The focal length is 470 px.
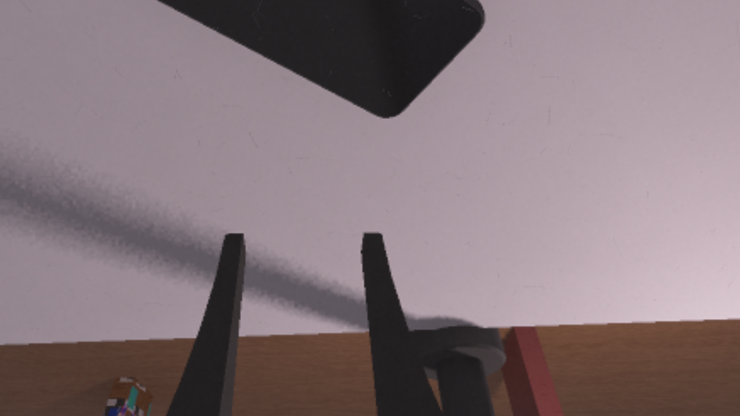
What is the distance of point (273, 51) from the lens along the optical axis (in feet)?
0.720

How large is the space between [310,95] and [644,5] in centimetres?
16.0

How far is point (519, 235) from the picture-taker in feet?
1.185

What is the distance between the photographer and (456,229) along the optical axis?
350 mm

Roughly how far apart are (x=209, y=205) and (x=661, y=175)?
0.952 feet

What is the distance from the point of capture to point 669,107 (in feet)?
0.912

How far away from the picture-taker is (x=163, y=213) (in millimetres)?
316

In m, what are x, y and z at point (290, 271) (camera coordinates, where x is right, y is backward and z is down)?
(-0.067, -0.381, 0.051)

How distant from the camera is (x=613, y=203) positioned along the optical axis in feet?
1.113

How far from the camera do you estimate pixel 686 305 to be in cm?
45.4

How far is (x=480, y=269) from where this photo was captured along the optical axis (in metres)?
0.393

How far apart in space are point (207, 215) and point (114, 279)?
0.423 feet

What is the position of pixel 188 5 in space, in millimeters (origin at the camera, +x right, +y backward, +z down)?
(-81, -198, -90)

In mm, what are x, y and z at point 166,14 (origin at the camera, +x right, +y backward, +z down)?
(-96, -208, -92)

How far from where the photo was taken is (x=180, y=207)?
312mm
